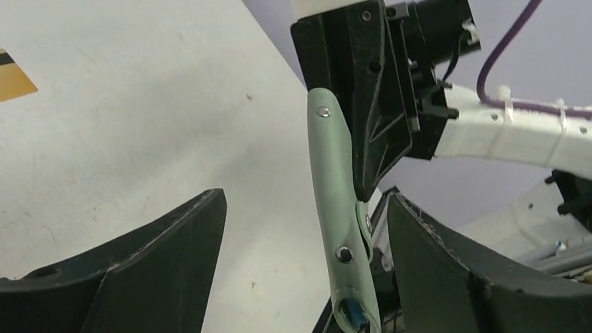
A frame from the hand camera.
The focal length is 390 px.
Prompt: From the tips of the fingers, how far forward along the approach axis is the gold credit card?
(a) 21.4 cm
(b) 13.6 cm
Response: (a)

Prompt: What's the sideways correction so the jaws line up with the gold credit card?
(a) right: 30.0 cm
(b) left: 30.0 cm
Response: (b)

